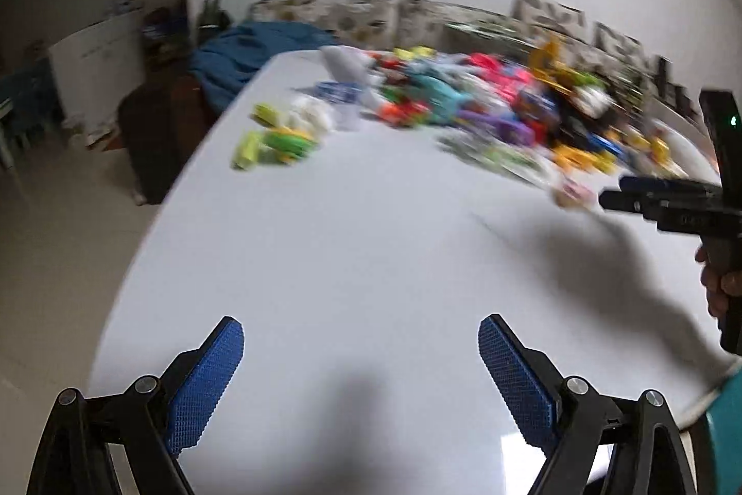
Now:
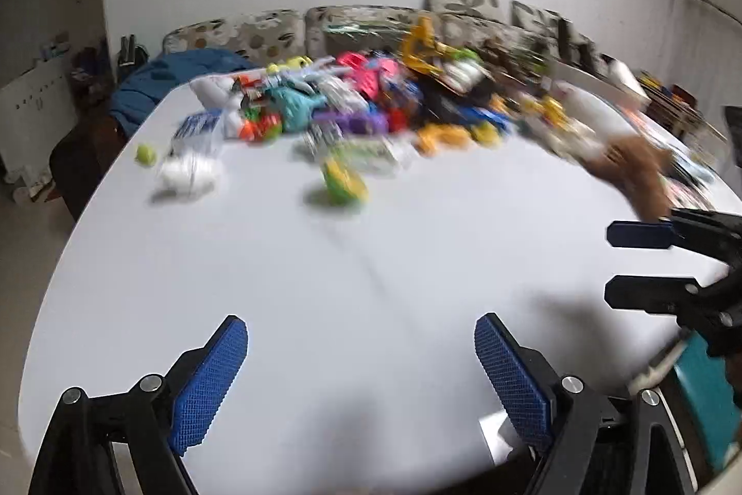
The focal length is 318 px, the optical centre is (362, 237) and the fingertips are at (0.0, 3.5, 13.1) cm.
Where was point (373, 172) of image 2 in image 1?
[523, 180]
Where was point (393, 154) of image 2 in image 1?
[542, 165]
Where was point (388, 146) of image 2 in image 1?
[535, 156]
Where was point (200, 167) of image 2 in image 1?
[337, 139]
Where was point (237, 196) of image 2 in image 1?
[381, 176]
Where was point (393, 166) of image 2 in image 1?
[542, 177]
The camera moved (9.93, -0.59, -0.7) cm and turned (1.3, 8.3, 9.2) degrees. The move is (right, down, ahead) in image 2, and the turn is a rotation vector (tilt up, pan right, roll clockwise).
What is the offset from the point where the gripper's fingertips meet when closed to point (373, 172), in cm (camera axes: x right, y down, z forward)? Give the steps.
Match in image 1: (523, 180)
Lens distortion: too large to triangulate
Estimated depth ≈ 32.1 cm
Right of the camera = (x − centre x) × depth / focal length = (373 − 362) × 32.1 / 318 = 1.1 cm
Down from the camera = (y − centre y) × depth / focal length = (172 − 237) × 32.1 / 318 = -6.6 cm
From the fingertips = (right, down, depth) − fingertips = (1.1, -6.6, 32.1) − (0.0, 3.5, 13.1) = (1.1, -10.1, 19.0) cm
Between the fingers? no
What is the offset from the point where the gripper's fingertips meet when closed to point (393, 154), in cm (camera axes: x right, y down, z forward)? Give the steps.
Match in image 1: (542, 165)
Lens distortion: too large to triangulate
Estimated depth ≈ 31.6 cm
Right of the camera ≈ 3.1 cm
Down from the camera ≈ -8.5 cm
From the fingertips = (right, down, depth) − fingertips = (3.1, -8.5, 31.6) − (0.0, 3.5, 13.1) = (3.1, -12.0, 18.5) cm
Between the fingers? no
